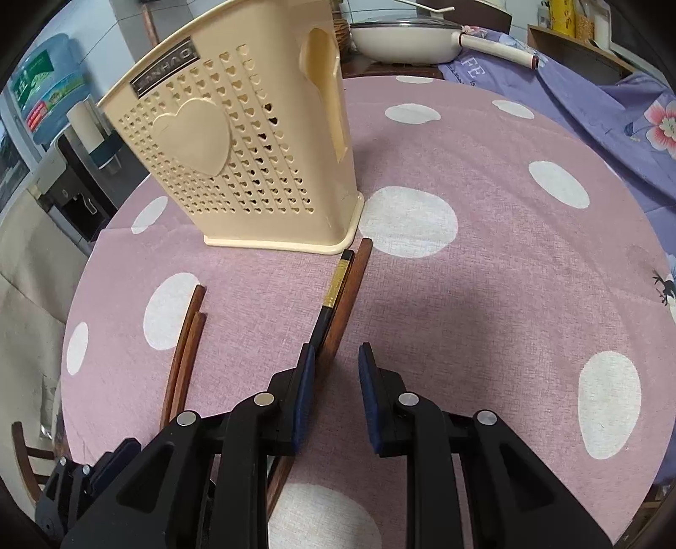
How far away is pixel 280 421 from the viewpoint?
73mm

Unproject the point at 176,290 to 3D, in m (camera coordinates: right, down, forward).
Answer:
(-0.133, 0.005, 0.185)

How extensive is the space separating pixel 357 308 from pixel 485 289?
7.6 centimetres

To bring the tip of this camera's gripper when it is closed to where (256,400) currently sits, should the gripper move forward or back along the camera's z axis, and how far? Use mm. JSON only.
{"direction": "back", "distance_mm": 52}

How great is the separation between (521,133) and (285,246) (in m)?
0.307

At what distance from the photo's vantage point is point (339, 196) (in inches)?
5.63

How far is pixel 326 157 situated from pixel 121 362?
22.8cm

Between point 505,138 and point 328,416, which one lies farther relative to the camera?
point 505,138

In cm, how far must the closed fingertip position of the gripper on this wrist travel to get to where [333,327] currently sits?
1.7

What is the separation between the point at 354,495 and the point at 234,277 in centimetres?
15.9

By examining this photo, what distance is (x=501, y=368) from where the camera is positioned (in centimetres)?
11.0

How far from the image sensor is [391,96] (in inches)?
12.20

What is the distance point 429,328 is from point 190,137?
6.38 inches

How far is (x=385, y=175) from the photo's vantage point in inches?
7.96

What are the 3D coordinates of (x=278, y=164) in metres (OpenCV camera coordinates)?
(-0.029, -0.058, 0.115)

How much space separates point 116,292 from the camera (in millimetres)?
208

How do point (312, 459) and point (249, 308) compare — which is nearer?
point (312, 459)

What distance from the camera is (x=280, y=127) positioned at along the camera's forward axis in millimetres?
94

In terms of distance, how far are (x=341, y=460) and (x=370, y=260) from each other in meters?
0.116

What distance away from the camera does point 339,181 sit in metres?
0.138

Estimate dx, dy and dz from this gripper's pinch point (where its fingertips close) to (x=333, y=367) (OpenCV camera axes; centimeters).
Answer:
(-0.3, 0.7, 0.2)

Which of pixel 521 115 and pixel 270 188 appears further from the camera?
pixel 521 115

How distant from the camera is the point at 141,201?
1.000 ft

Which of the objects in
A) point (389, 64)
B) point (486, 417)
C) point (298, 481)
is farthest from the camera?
point (389, 64)

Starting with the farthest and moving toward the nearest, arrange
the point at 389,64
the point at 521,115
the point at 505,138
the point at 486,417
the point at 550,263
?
the point at 389,64, the point at 521,115, the point at 505,138, the point at 550,263, the point at 486,417

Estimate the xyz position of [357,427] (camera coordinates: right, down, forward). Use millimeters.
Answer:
(9, 69, 113)

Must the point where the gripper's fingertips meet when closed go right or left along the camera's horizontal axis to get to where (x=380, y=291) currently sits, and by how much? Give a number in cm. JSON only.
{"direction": "right", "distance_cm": 2.3}
